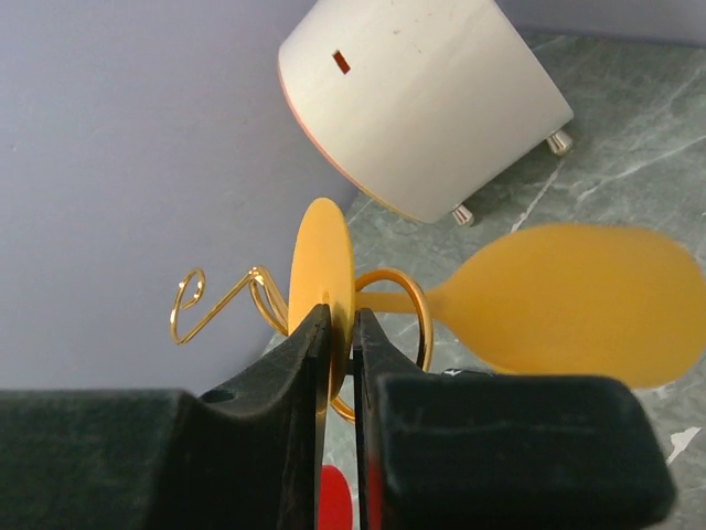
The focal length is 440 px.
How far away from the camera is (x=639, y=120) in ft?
1.308

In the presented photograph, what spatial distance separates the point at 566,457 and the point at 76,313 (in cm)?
70.3

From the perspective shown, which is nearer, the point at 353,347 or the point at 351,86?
the point at 353,347

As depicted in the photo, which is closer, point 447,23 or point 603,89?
point 447,23

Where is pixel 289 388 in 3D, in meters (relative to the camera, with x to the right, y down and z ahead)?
(-0.013, 0.022, 0.077)

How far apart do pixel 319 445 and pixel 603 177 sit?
40.0 centimetres

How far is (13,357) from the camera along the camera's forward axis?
58.5 centimetres

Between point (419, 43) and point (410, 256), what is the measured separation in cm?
29.1

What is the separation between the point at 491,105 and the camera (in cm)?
33.5

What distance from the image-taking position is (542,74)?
0.322m

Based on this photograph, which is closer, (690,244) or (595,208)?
(690,244)

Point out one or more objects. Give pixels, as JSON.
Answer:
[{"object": "disc", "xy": [323, 248]}]

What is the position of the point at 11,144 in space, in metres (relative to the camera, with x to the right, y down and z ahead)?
(-0.389, -0.131, 0.477)

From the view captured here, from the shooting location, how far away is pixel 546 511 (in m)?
0.029

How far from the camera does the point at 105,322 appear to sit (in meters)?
0.624

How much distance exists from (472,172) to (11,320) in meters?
0.605

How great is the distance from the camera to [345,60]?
0.338m

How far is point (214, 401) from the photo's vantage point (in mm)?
71
